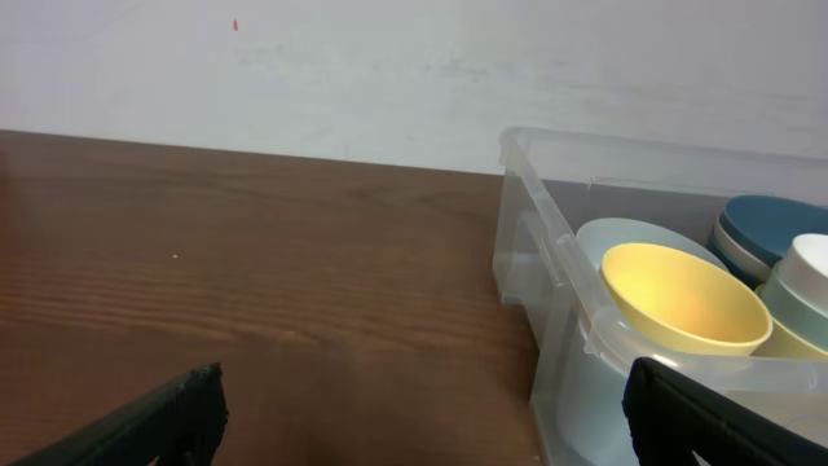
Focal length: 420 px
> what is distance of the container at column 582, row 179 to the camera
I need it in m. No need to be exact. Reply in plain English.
The container at column 582, row 179 sits about 0.38 m away.
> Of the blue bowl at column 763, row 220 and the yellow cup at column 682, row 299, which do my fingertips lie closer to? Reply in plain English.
The yellow cup is the nearer one.
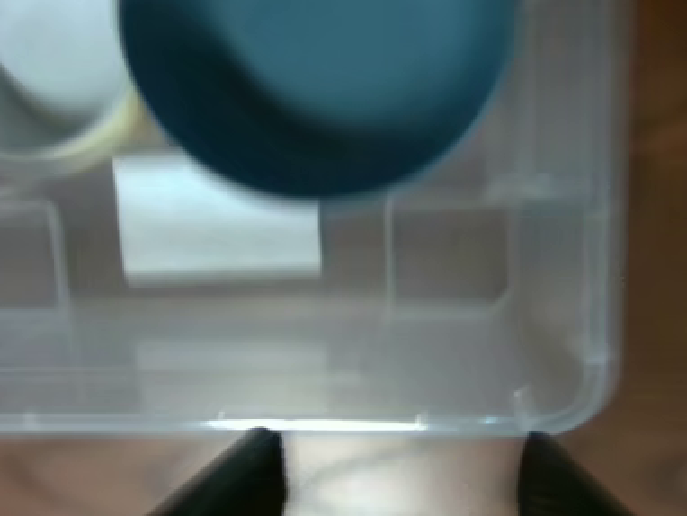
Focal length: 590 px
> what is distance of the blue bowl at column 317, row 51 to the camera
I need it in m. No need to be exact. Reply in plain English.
The blue bowl at column 317, row 51 sits about 0.30 m away.
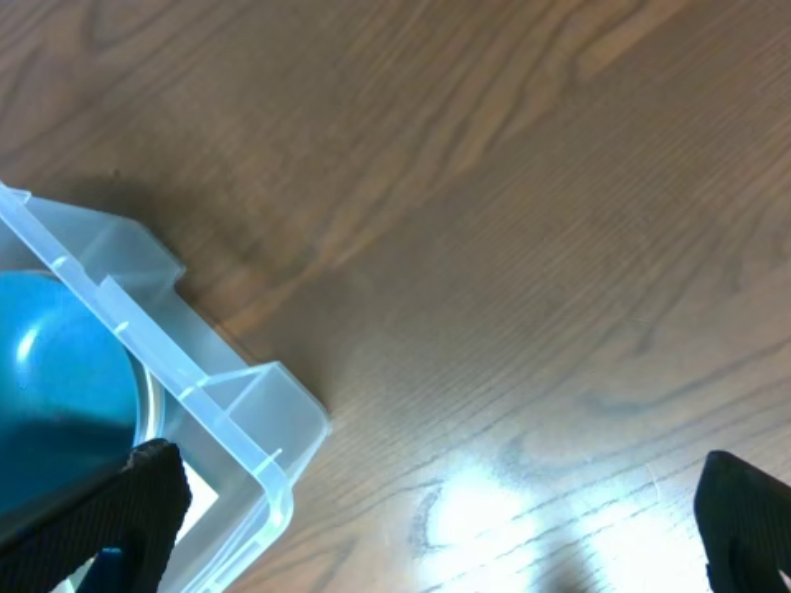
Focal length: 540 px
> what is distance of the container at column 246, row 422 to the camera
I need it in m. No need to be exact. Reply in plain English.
The container at column 246, row 422 sits about 0.31 m away.
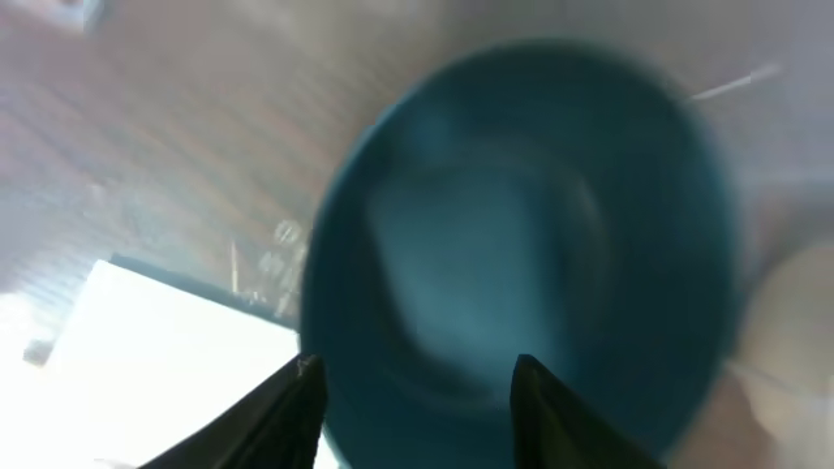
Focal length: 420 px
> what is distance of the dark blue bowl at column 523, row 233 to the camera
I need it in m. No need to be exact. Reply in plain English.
The dark blue bowl at column 523, row 233 sits about 0.20 m away.
